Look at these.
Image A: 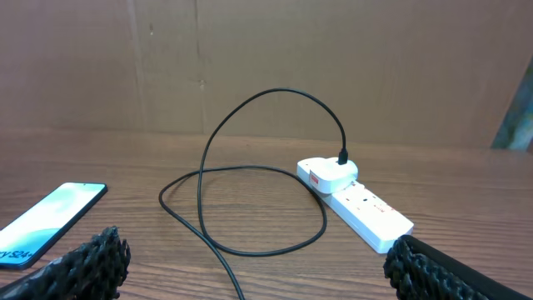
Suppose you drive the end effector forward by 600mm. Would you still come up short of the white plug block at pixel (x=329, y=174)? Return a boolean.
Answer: False
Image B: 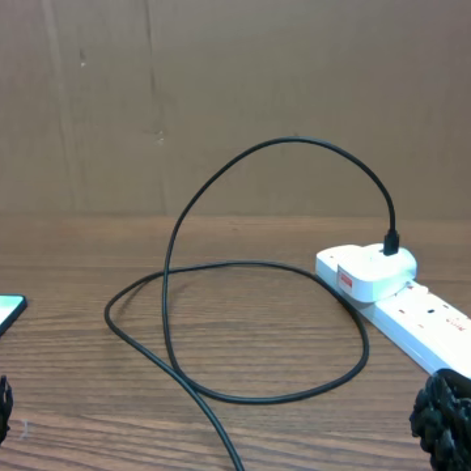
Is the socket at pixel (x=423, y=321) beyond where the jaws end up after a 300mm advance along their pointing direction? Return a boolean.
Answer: False
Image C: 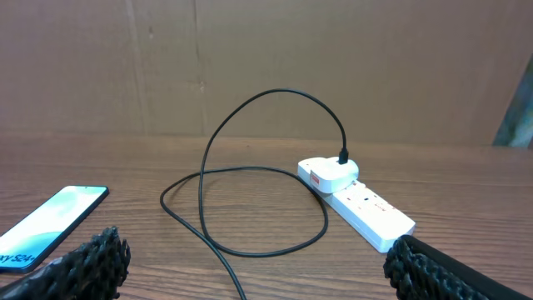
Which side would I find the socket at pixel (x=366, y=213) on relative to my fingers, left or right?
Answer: Right.
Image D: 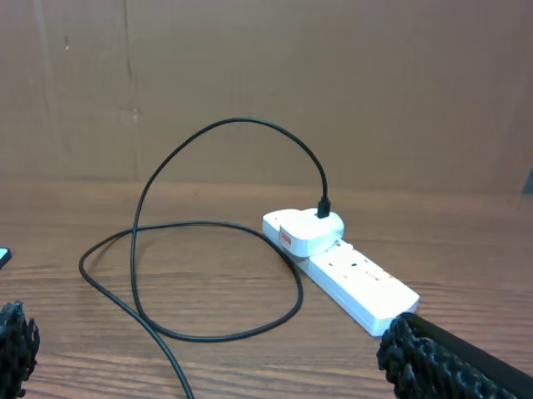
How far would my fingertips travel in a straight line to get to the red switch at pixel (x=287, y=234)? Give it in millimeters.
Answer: 311mm.
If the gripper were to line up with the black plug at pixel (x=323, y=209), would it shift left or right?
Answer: Right.
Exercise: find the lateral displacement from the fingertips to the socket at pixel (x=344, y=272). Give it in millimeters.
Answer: 128mm to the right.
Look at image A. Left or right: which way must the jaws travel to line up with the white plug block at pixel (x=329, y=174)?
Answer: Right.
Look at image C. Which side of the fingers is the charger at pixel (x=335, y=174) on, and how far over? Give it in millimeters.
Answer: 100mm to the right.
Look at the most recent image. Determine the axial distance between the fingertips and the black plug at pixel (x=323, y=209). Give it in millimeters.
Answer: 285mm.
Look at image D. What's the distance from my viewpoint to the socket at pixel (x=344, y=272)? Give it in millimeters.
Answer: 369mm.
